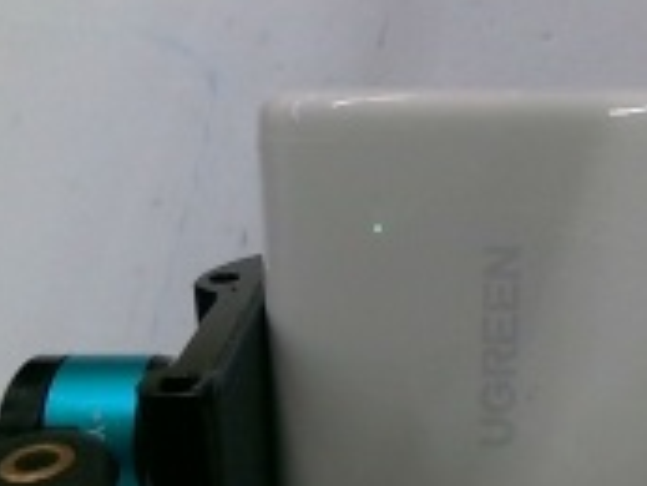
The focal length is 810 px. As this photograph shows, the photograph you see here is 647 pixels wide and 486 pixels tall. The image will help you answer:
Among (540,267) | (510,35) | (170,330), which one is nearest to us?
(540,267)

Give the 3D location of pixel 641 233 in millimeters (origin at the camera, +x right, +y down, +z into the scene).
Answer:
(27, -1, 68)

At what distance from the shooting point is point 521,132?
2.72 inches

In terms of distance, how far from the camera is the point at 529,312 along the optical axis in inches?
2.77

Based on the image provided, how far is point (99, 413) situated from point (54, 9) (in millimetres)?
337

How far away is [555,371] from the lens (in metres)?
0.071

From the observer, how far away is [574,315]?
7.0 centimetres

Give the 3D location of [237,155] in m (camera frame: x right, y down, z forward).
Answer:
(-0.033, -0.034, 0.330)

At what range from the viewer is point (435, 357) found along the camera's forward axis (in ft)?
0.238

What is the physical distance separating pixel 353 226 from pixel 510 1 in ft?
0.987

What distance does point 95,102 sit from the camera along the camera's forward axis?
35.0cm

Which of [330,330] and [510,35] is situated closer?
[330,330]

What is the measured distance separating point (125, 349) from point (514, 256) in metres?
0.252

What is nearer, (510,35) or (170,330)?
(170,330)

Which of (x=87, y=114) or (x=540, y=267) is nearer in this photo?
(x=540, y=267)

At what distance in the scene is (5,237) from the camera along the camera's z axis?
0.329 m

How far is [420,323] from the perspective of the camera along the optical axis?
0.072 m

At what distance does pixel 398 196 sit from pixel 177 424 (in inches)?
1.04

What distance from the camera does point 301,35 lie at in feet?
1.150

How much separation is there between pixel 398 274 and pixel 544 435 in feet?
0.068

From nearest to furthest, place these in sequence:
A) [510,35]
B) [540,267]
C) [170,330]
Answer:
1. [540,267]
2. [170,330]
3. [510,35]

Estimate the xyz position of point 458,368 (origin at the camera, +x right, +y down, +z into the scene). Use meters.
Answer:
(0.012, 0.011, 0.072)
